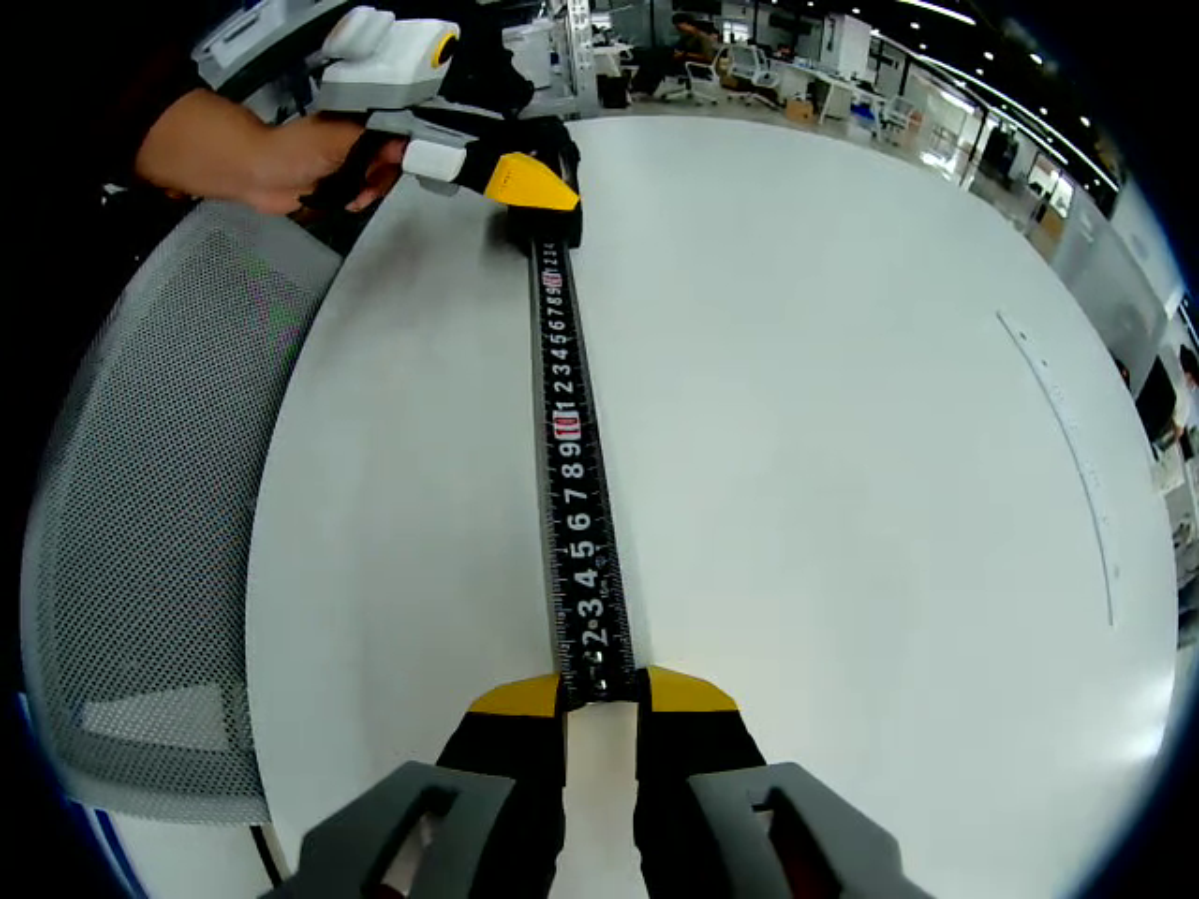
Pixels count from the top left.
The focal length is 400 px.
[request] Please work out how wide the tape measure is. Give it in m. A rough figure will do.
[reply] 0.02
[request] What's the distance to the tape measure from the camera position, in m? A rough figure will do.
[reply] 0.11
